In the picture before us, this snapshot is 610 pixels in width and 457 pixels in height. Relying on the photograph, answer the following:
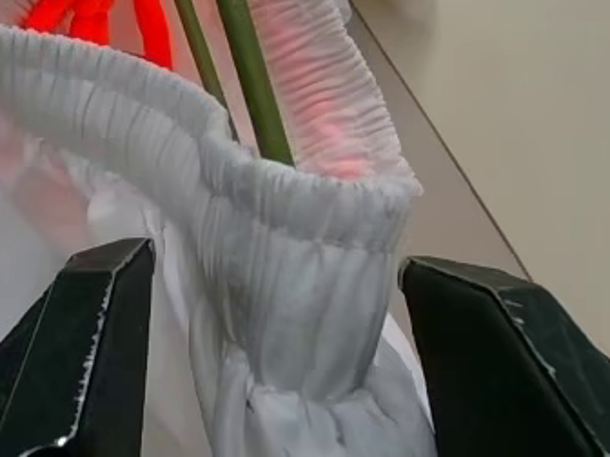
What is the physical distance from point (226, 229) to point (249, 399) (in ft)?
0.066

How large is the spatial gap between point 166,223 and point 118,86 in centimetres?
2.3

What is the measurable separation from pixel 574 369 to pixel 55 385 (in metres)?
0.047

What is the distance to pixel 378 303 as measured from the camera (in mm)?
82

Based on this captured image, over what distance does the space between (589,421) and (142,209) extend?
3.09 inches

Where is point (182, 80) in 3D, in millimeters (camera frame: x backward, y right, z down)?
(-103, -18, -22)

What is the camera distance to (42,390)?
0.061 metres

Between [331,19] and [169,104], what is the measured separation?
0.173 ft

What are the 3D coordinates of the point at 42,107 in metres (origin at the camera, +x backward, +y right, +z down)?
(-0.118, -0.044, -0.021)

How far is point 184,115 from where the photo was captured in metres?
0.103

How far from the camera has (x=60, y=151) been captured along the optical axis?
0.126 m

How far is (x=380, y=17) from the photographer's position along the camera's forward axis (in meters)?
0.415

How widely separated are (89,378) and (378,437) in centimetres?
3.4

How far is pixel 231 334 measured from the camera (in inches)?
3.43

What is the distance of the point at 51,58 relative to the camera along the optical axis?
0.112 m

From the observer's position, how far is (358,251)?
0.260 ft

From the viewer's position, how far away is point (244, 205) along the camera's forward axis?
8.2cm

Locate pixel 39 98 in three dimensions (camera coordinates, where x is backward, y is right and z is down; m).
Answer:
(-0.117, -0.045, -0.022)
